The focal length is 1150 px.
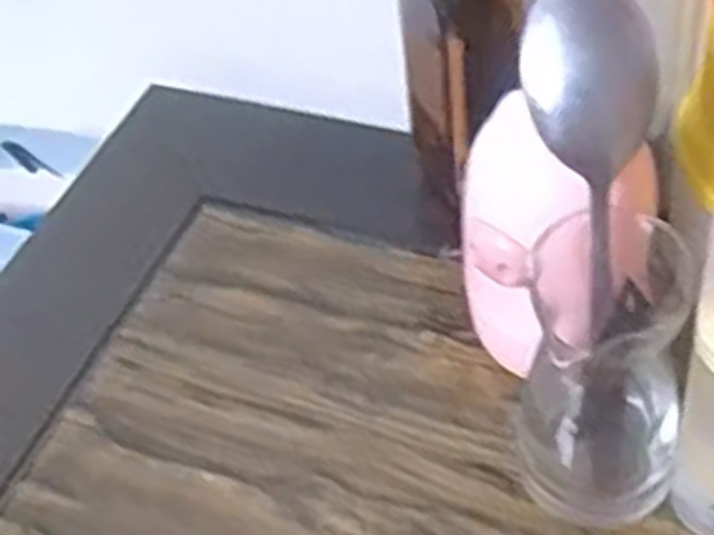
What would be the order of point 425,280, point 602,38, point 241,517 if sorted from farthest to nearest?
1. point 425,280
2. point 241,517
3. point 602,38

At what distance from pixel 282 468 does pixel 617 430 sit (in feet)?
0.388

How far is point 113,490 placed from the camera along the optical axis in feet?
1.340

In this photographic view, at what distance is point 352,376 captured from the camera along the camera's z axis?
0.431 meters

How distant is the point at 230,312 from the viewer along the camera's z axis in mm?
457

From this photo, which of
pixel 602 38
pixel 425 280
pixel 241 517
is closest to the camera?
pixel 602 38

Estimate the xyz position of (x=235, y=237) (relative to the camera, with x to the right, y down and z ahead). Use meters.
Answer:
(-0.049, -0.012, 0.481)

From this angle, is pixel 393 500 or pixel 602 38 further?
pixel 393 500

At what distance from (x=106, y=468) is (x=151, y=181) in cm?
14.8

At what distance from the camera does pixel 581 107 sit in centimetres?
32.4

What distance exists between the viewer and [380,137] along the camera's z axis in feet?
1.701

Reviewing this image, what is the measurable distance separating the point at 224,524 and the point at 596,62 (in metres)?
0.197

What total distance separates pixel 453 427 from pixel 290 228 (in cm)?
12.0

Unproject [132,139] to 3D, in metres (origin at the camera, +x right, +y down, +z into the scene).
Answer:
(-0.100, -0.057, 0.531)

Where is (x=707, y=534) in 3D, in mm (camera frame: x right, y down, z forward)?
(117, 89, 372)

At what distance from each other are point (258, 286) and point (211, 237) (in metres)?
0.036

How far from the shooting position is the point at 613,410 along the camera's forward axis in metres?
0.363

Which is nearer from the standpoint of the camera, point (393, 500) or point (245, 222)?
point (393, 500)

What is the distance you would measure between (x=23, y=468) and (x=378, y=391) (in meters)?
0.127

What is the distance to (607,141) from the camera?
32.6cm

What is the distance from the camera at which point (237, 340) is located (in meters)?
0.450

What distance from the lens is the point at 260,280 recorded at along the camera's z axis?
0.463 meters
